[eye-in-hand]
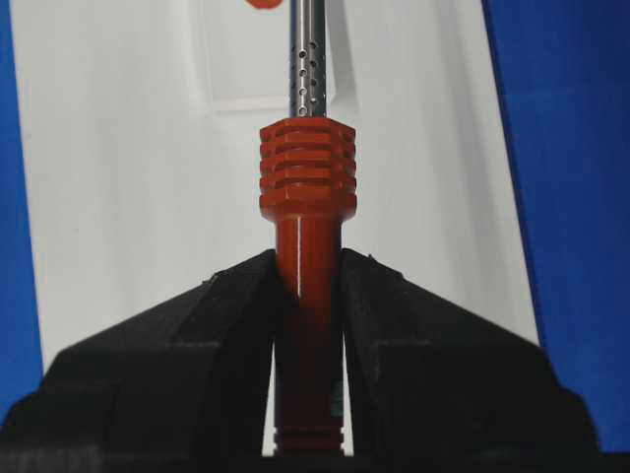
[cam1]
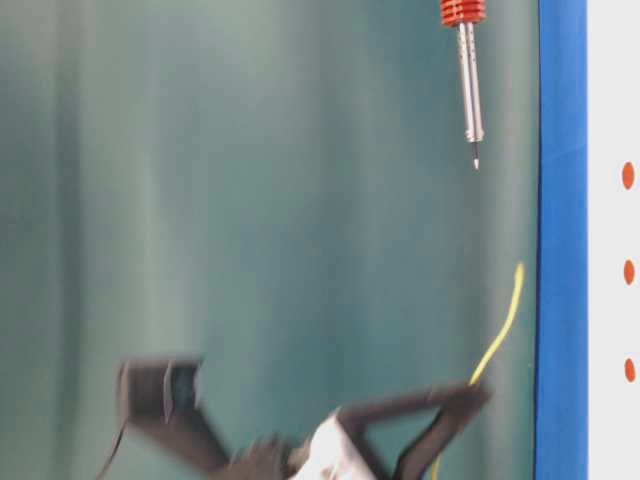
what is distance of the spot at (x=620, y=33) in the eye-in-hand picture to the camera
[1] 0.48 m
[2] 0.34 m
[2]
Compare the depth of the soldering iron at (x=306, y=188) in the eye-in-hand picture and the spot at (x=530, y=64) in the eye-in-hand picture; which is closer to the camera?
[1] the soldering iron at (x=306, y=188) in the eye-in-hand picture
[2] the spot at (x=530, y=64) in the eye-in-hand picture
[1]
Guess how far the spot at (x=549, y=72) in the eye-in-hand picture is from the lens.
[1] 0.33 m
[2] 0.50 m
[1]
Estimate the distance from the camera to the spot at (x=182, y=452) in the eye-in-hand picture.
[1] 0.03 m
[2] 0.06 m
[2]
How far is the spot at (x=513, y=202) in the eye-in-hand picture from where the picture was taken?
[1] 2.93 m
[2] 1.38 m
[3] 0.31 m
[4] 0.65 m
[3]
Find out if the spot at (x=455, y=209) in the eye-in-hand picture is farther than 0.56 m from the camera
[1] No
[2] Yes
[1]
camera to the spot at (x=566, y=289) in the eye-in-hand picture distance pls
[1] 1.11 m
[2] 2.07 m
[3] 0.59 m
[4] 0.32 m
[4]
